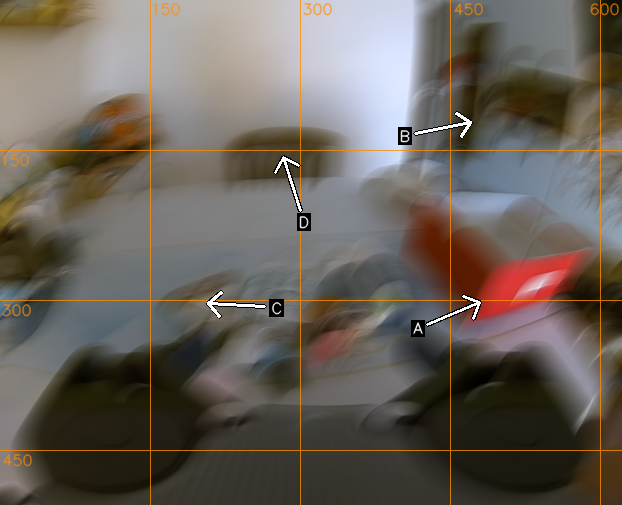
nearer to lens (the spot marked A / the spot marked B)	the spot marked A
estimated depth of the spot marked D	1319 millimetres
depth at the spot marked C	316 millimetres
